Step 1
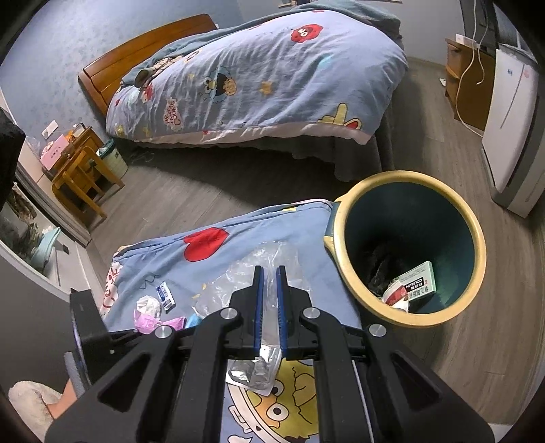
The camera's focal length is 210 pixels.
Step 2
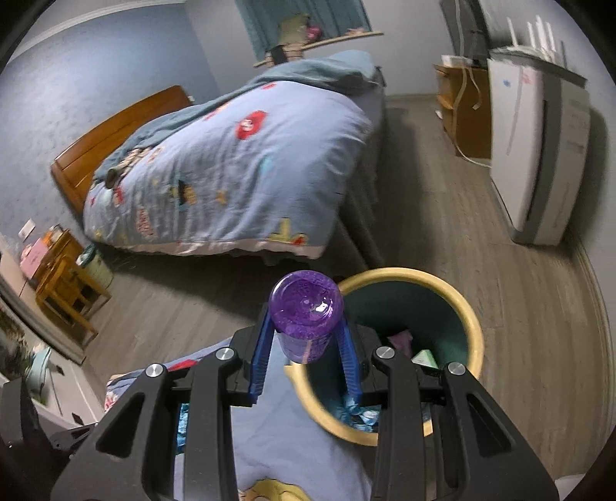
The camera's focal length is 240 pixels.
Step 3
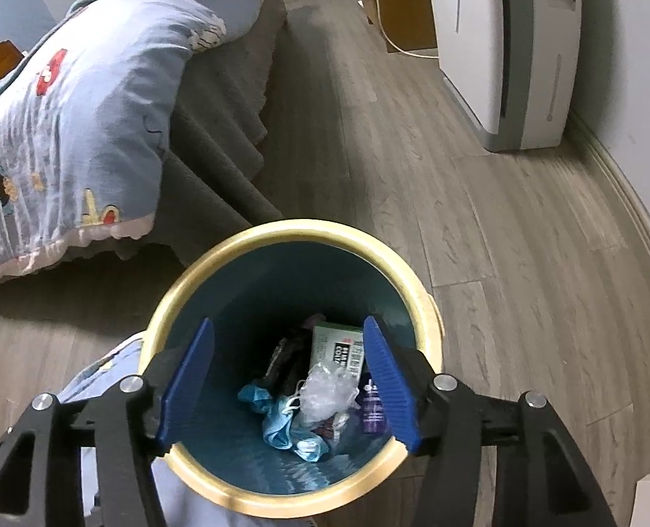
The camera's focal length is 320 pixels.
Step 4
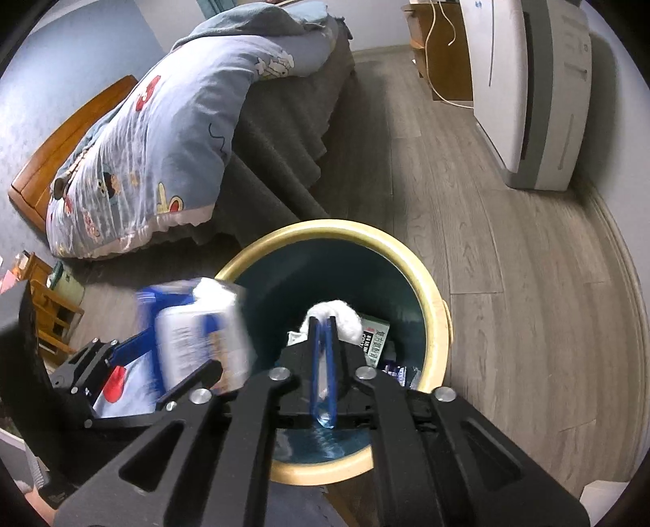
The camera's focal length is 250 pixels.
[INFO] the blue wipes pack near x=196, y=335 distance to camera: 173 millimeters
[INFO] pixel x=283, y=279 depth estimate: 318 millimeters
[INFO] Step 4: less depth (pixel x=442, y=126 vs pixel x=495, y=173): pixel x=495, y=173
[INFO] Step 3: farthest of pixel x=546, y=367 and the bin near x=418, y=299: pixel x=546, y=367
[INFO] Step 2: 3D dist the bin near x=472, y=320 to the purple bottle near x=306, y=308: 278 millimeters
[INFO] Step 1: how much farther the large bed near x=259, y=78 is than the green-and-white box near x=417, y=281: 83 millimeters
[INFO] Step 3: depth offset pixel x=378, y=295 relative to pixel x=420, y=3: -503 millimeters
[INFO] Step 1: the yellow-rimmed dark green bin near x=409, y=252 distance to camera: 408 millimeters
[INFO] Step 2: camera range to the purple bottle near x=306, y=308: 100 millimeters
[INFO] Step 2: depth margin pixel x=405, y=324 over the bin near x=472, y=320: 162 millimeters
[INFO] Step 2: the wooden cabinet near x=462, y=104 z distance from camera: 780 millimeters
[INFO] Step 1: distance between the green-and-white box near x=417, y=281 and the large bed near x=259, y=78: 594 millimeters
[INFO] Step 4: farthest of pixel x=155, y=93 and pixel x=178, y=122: pixel x=155, y=93
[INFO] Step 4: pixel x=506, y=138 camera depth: 452 millimeters
